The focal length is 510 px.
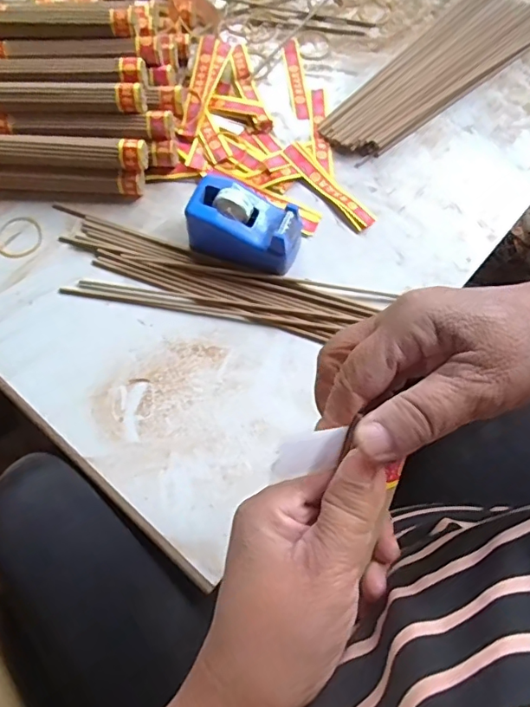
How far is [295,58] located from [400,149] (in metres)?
0.17

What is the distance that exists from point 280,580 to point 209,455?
0.23 m

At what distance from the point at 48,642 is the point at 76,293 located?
0.28 m

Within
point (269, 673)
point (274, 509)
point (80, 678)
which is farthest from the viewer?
point (80, 678)

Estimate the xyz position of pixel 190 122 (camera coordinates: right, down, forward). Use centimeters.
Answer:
(-7.8, -23.9, 52.8)

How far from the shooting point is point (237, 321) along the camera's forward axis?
458 mm

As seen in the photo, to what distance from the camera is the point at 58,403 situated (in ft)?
1.40

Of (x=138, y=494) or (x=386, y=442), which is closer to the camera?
(x=386, y=442)

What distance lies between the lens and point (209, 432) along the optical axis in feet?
1.39

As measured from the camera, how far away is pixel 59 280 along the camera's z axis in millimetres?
472

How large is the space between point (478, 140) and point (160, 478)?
465 mm

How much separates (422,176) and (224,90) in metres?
0.23

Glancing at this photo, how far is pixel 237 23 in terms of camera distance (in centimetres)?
59.7

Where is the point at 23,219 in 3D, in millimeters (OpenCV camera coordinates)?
(-235, -130, 497)

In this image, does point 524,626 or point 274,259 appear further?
point 274,259

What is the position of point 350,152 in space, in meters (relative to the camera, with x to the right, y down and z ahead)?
(0.088, -0.207, 0.524)

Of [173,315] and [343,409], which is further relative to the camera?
[173,315]

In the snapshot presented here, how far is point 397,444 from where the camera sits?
196 mm

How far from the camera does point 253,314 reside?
461 millimetres

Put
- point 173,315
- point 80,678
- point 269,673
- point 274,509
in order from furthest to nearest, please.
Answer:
point 173,315
point 80,678
point 274,509
point 269,673

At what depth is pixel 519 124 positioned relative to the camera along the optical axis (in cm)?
54.4

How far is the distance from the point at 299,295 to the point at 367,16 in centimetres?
38.6

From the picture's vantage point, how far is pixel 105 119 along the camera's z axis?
49.0cm
